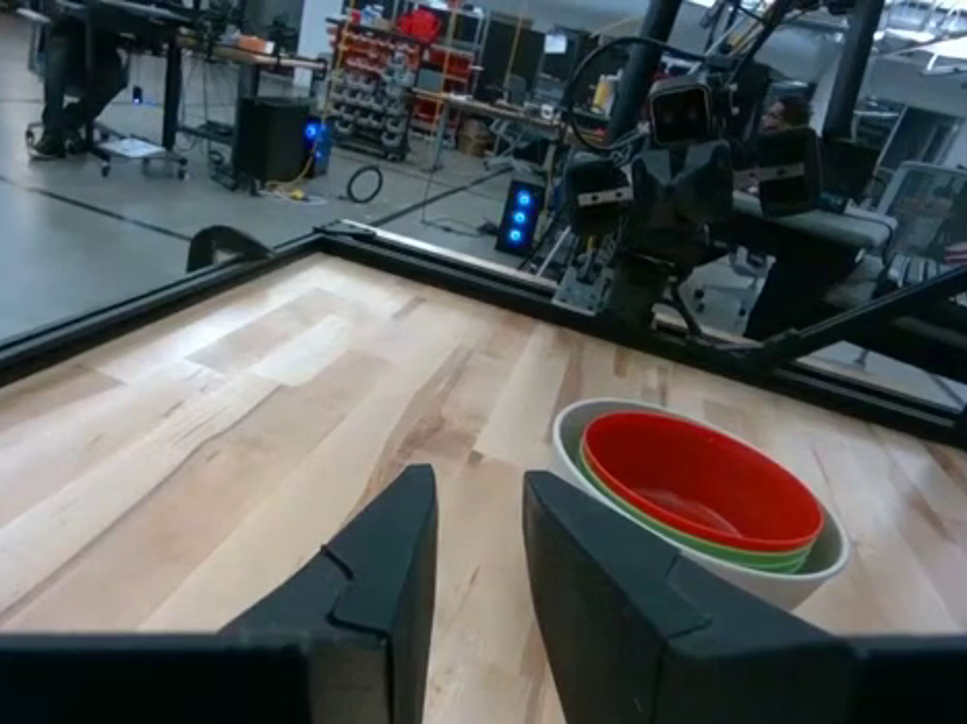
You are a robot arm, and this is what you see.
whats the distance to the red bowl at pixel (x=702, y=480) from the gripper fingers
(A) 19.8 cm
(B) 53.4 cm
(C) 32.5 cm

(C) 32.5 cm

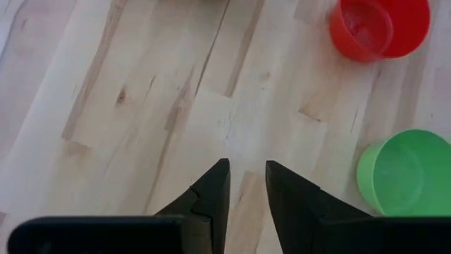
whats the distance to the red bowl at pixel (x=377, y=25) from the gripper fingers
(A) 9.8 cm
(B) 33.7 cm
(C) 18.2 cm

(B) 33.7 cm

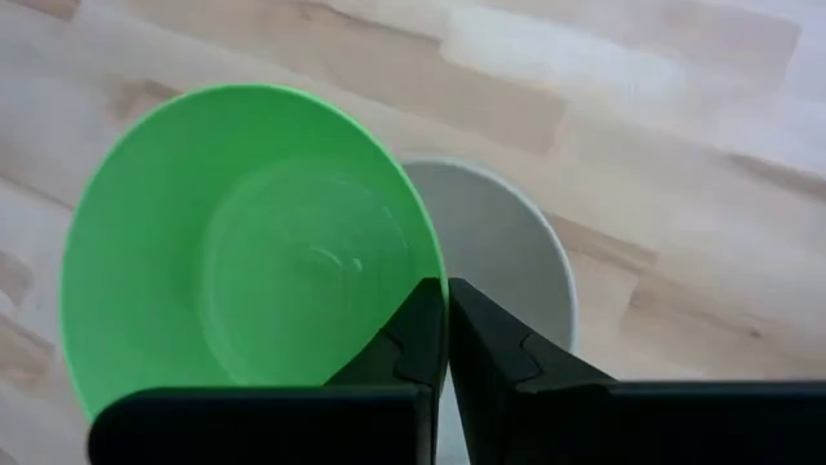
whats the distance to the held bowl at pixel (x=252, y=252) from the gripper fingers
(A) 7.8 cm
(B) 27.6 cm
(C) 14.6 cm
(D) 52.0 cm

(A) 7.8 cm

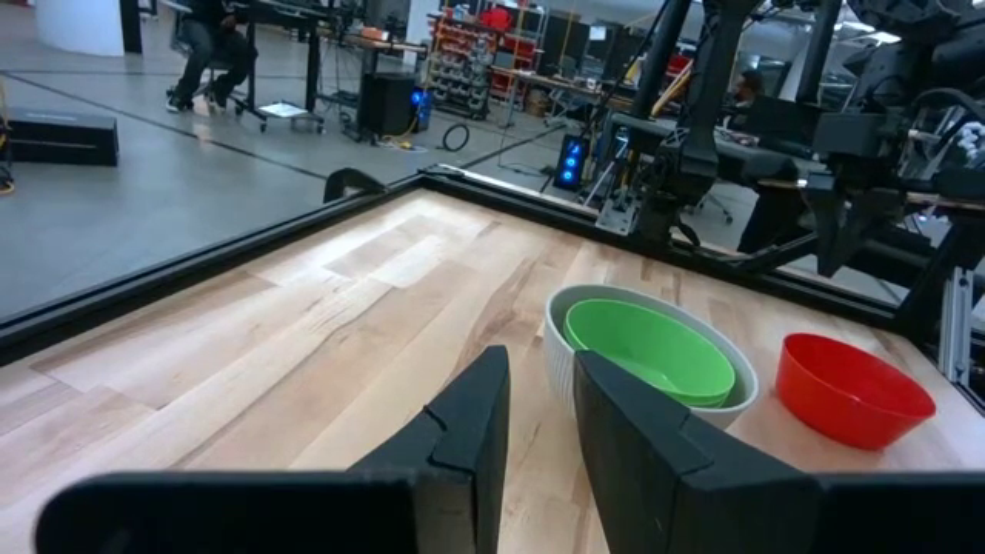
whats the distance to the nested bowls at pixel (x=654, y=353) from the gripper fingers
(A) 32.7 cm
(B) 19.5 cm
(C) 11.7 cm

(A) 32.7 cm

